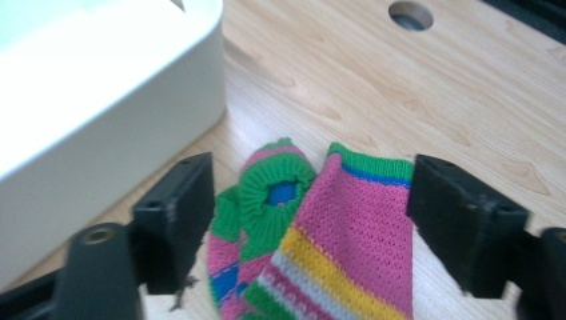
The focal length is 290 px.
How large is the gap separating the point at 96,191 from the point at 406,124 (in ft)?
0.759

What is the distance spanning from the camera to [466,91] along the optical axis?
26.9 centimetres

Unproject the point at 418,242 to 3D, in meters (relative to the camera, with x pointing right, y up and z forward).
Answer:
(0.095, -0.058, 0.202)

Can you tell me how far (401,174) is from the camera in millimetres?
209

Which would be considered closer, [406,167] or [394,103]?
[406,167]

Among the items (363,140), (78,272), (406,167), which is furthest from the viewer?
(363,140)

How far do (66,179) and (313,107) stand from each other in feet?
0.578

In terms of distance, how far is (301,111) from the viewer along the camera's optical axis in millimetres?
242

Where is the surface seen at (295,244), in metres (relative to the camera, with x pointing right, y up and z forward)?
(0.006, -0.041, 0.140)

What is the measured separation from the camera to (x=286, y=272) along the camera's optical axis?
5.34 inches

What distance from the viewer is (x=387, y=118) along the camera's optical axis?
247 mm

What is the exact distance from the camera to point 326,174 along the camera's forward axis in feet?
0.569

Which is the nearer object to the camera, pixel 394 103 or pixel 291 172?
pixel 291 172

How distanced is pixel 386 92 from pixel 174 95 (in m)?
0.185

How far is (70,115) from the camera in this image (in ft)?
0.725

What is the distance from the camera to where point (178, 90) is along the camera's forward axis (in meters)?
0.157

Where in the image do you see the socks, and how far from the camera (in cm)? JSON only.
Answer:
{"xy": [321, 234], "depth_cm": 15.0}

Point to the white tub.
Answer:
(100, 100)

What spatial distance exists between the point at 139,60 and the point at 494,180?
0.311 m
